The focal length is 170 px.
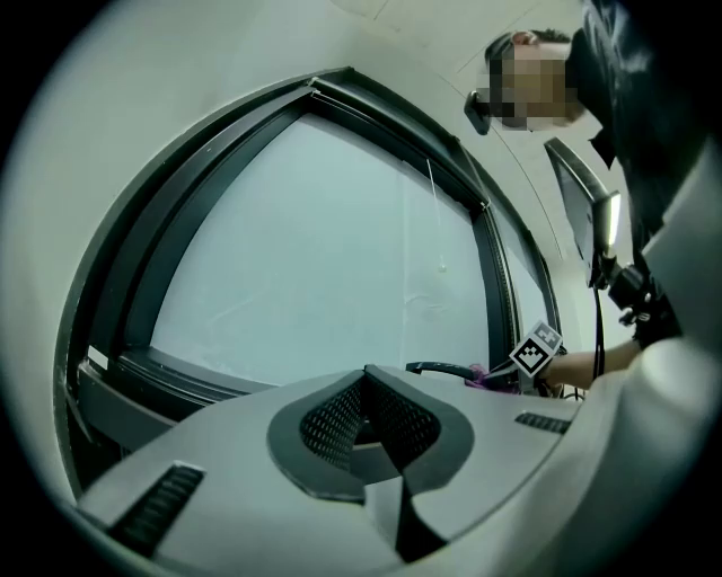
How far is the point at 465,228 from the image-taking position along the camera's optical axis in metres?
0.614

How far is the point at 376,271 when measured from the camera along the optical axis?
13.34 inches

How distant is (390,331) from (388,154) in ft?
1.950

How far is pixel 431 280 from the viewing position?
0.412 m

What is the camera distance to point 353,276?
31.1 cm

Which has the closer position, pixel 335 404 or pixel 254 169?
pixel 335 404

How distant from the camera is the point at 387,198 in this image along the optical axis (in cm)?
42.6

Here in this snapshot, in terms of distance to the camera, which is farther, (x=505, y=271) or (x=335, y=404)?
(x=505, y=271)

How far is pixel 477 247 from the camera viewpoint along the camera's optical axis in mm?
613

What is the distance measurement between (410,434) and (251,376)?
0.220 m

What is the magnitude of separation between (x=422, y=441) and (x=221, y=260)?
0.302 meters

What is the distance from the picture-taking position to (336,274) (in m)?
0.296

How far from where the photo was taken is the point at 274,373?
207 mm

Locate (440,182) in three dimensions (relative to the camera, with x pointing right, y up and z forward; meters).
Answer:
(0.319, 0.428, 0.588)

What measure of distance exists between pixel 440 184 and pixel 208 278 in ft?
2.599

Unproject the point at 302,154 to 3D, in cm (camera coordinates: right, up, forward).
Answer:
(-14.3, 32.3, 34.0)

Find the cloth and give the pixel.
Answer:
[477,372]

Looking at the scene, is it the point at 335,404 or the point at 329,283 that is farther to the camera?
the point at 329,283
